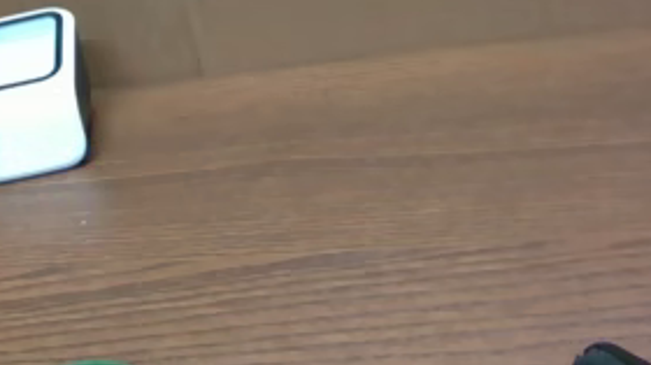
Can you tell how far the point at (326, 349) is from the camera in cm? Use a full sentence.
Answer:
The picture puts the point at (326, 349) at a depth of 35.7 cm.
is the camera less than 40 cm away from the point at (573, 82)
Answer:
No.
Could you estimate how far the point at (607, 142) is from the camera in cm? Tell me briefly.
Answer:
The depth of the point at (607, 142) is 47.3 cm.
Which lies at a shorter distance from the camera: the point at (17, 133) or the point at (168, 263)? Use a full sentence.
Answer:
The point at (17, 133) and the point at (168, 263) differ in depth, and the closer of them is the point at (168, 263).
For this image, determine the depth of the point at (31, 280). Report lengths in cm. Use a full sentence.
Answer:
Along the camera's viewing axis, the point at (31, 280) is 42.6 cm out.
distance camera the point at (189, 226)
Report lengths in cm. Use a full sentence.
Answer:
From the look of it, the point at (189, 226) is 45.3 cm from the camera.
